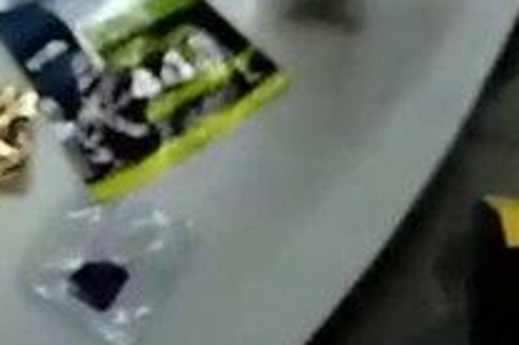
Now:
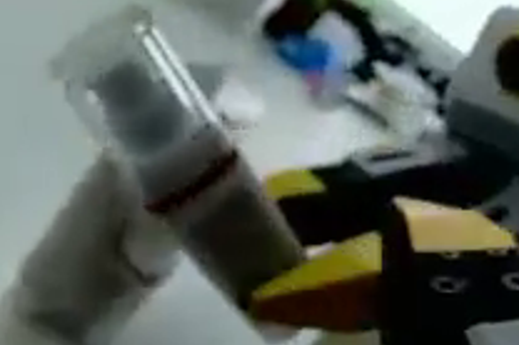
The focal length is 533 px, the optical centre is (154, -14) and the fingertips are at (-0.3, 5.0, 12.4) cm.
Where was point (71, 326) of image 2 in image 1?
[325, 5]
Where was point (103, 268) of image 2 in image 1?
out of view
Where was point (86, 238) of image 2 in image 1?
out of view
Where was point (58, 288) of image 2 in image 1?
out of view
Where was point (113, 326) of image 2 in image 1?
out of view
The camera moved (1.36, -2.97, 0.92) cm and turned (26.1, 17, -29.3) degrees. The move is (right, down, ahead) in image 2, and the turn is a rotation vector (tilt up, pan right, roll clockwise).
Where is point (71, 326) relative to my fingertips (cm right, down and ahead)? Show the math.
Same point in image 1: (325, 5)
Lens distortion: too large to triangulate
Depth ≈ 25.3 cm
Right of the camera ≈ -4.7 cm
Down from the camera ≈ 19.1 cm
From the fingertips = (right, down, depth) − fingertips = (-4.7, 19.1, 25.3) − (-0.3, 5.0, 12.4) = (-4.4, 14.1, 12.9) cm
Between the fingers? no
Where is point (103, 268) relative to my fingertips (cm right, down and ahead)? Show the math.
Same point in image 1: out of view, so can't triangulate
Depth ≈ 24.1 cm
Right of the camera ≈ -2.6 cm
Down from the camera ≈ 14.2 cm
From the fingertips = (right, down, depth) − fingertips = (-2.6, 14.2, 24.1) − (-0.3, 5.0, 12.4) = (-2.3, 9.2, 11.7) cm
Between the fingers? no
